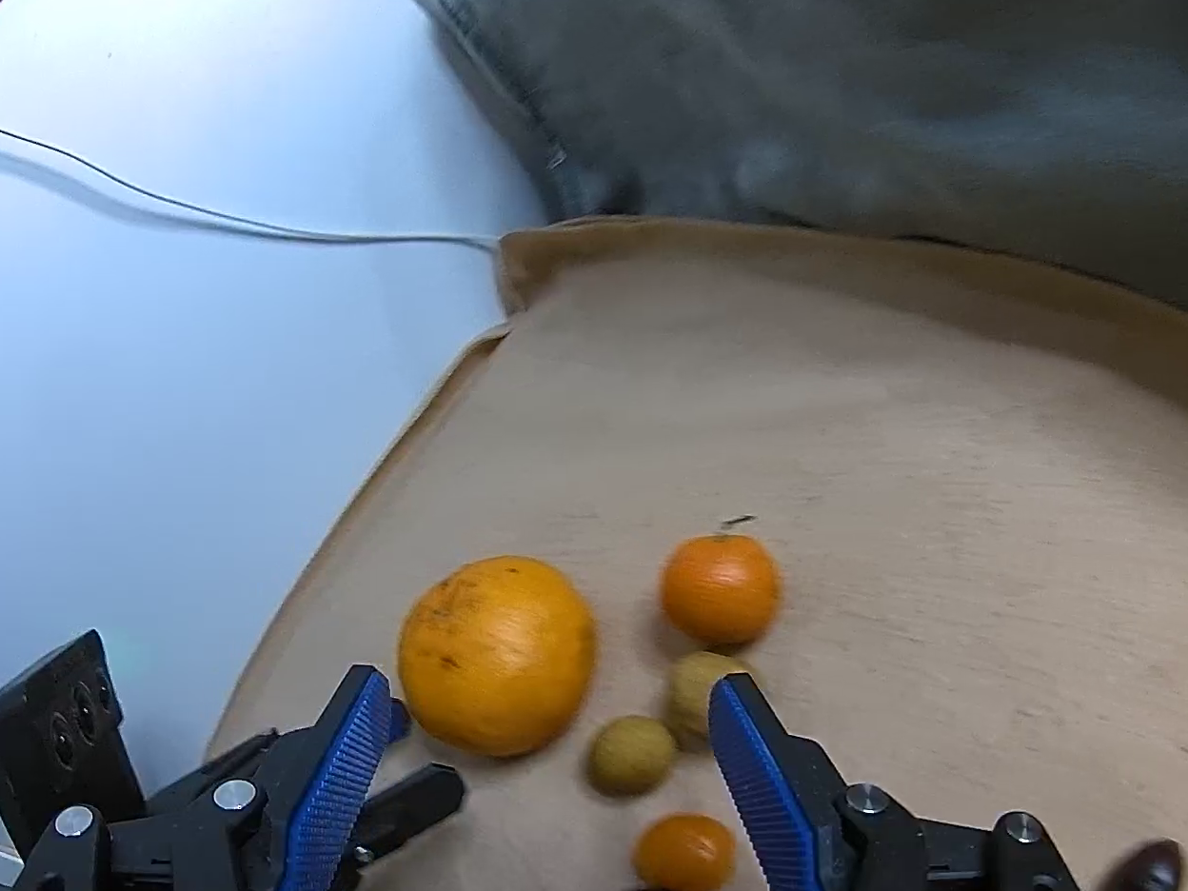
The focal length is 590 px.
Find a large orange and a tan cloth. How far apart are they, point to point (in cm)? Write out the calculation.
Large orange: at (499, 647), depth ≈ 17.3 cm
Tan cloth: at (1022, 488), depth ≈ 13.6 cm
Difference in the image plane ≈ 16.8 cm
Depth difference = 17.3 − 13.6 = 3.7 cm
Straight-line distance = √(difference in the image plane² + depth difference²) = √(16.8² + 3.7²) = 17.2 cm
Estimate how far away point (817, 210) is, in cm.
19.9
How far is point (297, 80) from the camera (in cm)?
21.6
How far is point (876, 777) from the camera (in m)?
0.132
